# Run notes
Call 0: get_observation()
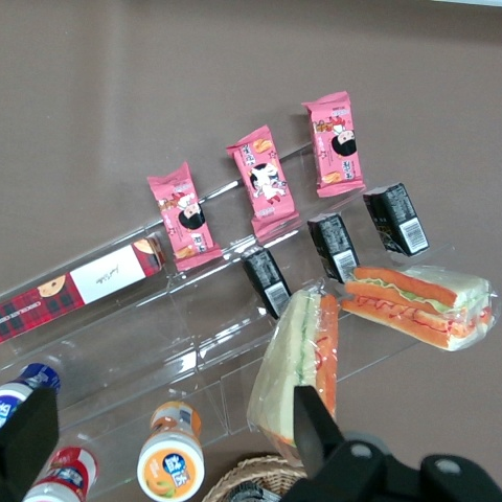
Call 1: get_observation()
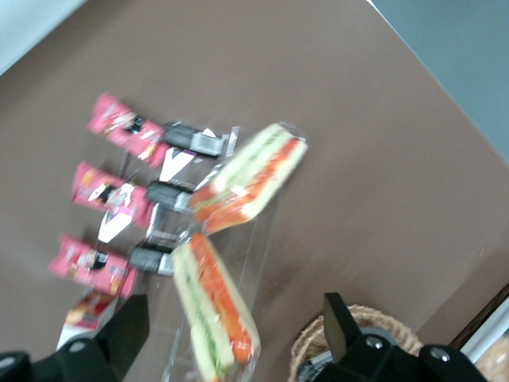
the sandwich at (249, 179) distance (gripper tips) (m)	0.14
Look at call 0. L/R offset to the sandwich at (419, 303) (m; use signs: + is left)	-0.18
